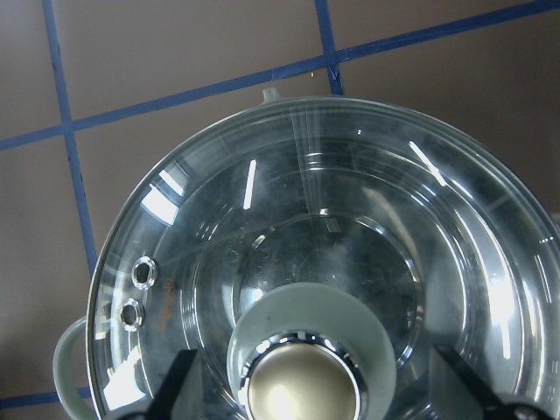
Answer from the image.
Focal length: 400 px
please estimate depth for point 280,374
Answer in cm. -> approx. 13.8 centimetres
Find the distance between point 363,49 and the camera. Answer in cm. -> approx. 32.7 centimetres
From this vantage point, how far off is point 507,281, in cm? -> approx. 20.0 centimetres
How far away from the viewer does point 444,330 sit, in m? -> approx. 0.249 metres
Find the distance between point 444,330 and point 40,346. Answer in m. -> approx. 0.348 metres
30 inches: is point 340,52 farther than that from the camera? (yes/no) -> no
